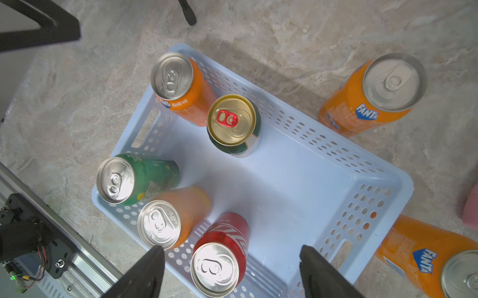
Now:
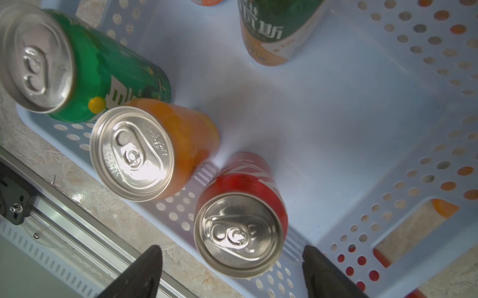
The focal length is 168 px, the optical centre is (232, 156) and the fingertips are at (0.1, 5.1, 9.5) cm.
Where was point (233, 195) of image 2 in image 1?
[212, 244]
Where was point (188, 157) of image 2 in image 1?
[188, 223]
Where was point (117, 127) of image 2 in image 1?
[152, 209]
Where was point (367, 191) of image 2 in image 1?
[317, 237]
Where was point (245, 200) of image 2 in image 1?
[219, 247]
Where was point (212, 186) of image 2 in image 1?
[201, 239]
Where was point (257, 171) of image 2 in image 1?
[229, 228]
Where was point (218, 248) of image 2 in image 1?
[205, 278]
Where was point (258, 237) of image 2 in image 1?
[227, 269]
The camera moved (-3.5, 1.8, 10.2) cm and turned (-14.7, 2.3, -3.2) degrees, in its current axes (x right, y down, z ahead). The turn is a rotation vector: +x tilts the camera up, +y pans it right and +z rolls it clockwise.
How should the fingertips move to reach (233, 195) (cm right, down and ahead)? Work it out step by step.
In image 1: (212, 244)
Lens distortion: small
Corrected for the turn = (212, 244) rotated by (14.7, -2.3, 3.2) degrees = (204, 194)
Disparity in x = 204 - 233 = -29 px
Pixels from centre = 204 - 232 = -28 px
Depth = (focal length * move right - pixels from centre * move ahead) / disparity = (168 * (-3.5) - (-28) * 10.2) / (-29) = (-588 - (-285.6)) / (-29) = -302.4 / (-29) = 10.4 cm
Right of the camera ~ 0.1 cm
Down from the camera ~ 2.2 cm
Offset = (right, down, depth) - fingertips = (0.1, 2.2, 10.4) - (0.1, 5.1, 9.5) = (0.0, -2.9, 0.9) cm
If I closed now, would that point be between the fingertips? no
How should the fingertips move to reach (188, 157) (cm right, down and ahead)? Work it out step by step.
In image 1: (188, 223)
Lens distortion: small, but non-square pixels can throw off triangulation
Depth by eye ~ 10.8 cm
Right of the camera = (x - centre x) * depth / focal length = (188 - 232) * 10.8 / 168 = -2.8 cm
Down from the camera = (y - centre y) * depth / focal length = (157 - 156) * 10.8 / 168 = 0.1 cm
Offset = (right, down, depth) - fingertips = (-2.8, 0.1, 10.8) - (0.1, 5.1, 9.5) = (-2.9, -5.0, 1.3) cm
If I closed now, would that point be between the fingertips? no
